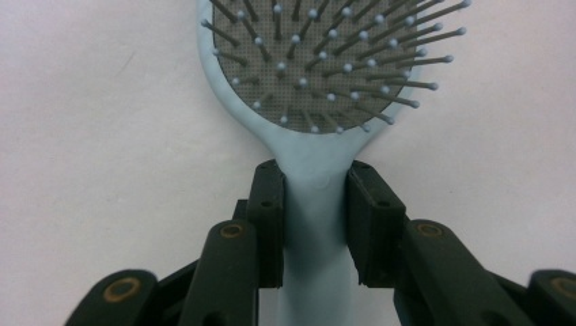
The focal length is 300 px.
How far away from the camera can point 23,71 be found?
0.11m

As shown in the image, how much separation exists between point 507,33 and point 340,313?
0.12 meters

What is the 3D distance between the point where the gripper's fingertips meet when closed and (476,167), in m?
0.06

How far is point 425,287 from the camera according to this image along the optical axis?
5.6cm

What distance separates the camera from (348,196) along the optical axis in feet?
0.29

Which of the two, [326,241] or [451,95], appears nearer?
[326,241]

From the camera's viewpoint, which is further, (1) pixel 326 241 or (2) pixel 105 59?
(2) pixel 105 59

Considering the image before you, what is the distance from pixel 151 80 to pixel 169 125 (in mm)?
18

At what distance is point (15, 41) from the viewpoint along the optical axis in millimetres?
107

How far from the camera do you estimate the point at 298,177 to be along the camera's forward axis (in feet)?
0.28

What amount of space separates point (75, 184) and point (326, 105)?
0.324 ft

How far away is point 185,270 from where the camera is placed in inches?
2.64

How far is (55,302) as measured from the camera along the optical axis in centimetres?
11.4

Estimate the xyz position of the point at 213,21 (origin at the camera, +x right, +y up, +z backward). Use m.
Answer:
(-0.020, 0.039, -0.081)

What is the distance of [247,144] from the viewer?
11.2 cm

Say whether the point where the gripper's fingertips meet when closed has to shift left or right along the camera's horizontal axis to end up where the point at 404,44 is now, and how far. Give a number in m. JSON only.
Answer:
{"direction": "right", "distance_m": 0.024}

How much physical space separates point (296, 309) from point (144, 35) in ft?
0.36

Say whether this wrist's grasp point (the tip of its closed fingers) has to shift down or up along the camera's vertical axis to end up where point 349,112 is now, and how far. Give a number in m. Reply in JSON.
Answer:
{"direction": "up", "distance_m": 0.022}

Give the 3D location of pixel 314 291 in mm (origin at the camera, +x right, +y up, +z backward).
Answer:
(8, -39, -89)

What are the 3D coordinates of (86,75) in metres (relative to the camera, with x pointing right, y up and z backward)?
(-0.075, 0.033, -0.109)

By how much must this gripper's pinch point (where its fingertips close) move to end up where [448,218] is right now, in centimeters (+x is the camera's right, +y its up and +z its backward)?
(5.4, -1.4, -0.2)

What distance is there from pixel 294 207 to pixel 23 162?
0.10 metres

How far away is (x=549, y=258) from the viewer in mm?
118

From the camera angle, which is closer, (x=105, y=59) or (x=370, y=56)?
(x=370, y=56)

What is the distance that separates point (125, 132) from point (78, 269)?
5.7 centimetres
